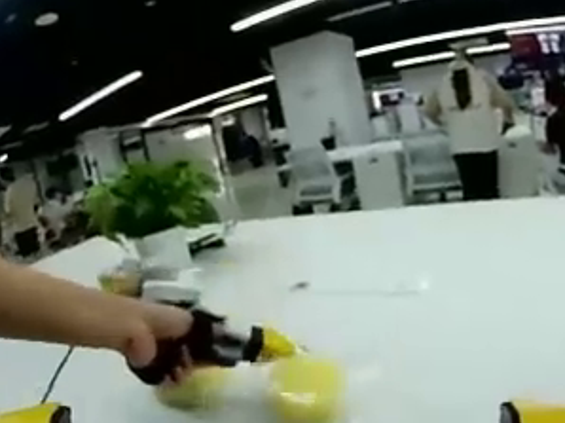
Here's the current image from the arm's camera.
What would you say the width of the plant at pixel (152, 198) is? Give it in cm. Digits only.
18.2
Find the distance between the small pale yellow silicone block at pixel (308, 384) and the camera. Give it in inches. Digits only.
16.3
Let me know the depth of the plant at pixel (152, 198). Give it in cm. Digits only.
97.4
